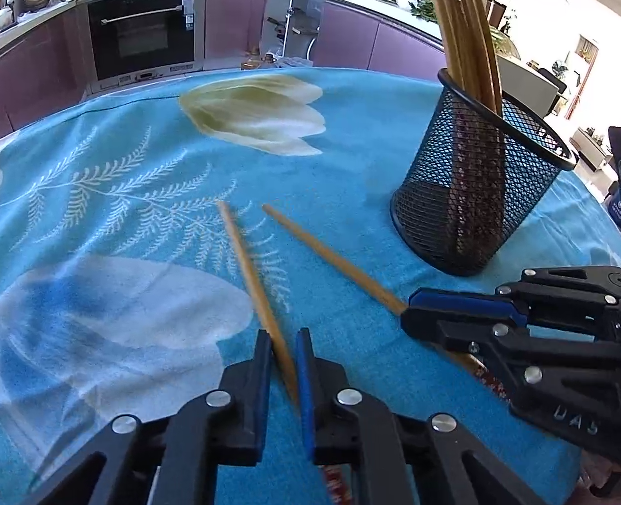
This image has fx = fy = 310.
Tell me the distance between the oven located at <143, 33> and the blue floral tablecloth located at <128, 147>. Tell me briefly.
Around 219.2cm.
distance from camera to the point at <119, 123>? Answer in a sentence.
I'd estimate 18.8cm.
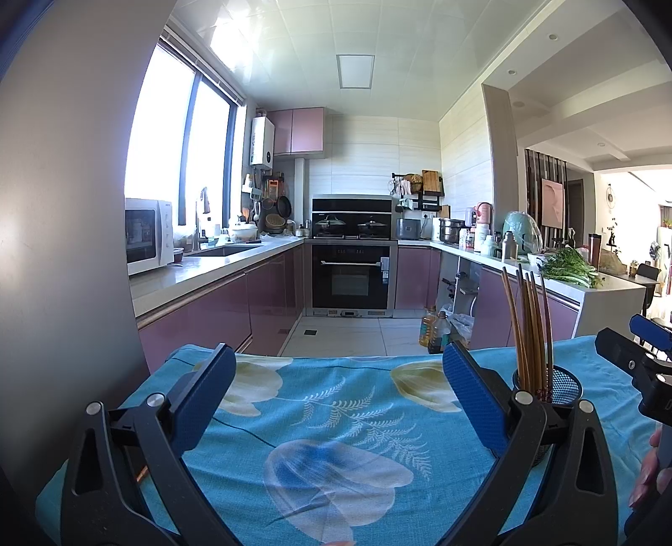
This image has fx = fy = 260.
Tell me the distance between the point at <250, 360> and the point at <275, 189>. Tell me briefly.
Around 265.2cm.
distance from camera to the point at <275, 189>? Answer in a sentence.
I'd estimate 275.2cm.
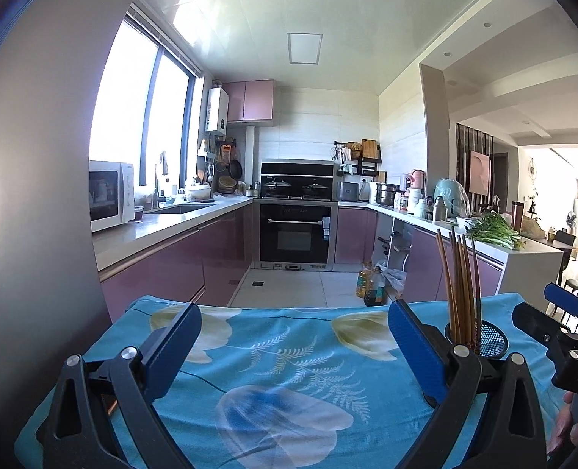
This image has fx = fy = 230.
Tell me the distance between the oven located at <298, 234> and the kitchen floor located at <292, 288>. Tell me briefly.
Around 61.6cm.
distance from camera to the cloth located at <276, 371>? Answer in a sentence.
I'd estimate 27.0cm.
